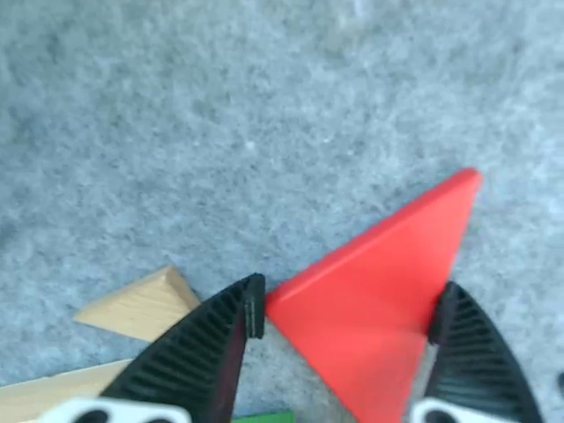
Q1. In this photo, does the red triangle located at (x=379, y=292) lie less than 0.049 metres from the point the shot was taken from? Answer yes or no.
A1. no

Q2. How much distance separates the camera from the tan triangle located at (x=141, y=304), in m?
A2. about 0.112 metres

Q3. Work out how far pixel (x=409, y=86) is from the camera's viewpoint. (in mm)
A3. about 98 millimetres

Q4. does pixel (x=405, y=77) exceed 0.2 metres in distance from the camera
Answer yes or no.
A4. no

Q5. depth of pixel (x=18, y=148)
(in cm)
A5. about 10.9 centimetres

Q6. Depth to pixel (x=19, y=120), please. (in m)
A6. about 0.107 metres

